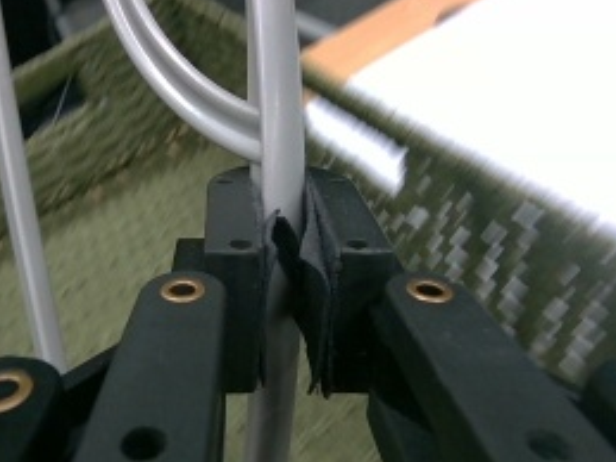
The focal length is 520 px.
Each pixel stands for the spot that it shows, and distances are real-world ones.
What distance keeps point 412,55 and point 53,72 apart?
29.7 centimetres

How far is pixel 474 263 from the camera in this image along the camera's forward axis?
218mm

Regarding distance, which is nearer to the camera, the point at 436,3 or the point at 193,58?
the point at 193,58

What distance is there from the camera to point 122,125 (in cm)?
37.4

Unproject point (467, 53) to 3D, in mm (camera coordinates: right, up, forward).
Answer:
(133, 150, 456)

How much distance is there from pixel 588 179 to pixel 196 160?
267 millimetres

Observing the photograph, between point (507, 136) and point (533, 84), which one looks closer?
point (507, 136)

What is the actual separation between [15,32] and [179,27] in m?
1.308

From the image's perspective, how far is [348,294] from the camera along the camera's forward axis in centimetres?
8.3

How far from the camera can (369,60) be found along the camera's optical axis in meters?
0.486

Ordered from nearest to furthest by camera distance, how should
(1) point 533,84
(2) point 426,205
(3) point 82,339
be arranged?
(2) point 426,205 < (3) point 82,339 < (1) point 533,84

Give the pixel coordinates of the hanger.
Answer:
(279, 127)

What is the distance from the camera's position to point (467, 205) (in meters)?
0.202

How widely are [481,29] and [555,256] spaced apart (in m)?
0.356

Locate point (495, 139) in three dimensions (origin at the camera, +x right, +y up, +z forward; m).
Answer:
(0.129, 0.064, 0.379)

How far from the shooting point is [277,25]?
3.79 inches

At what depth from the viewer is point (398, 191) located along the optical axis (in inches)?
9.30

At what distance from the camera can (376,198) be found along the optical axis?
0.254 m
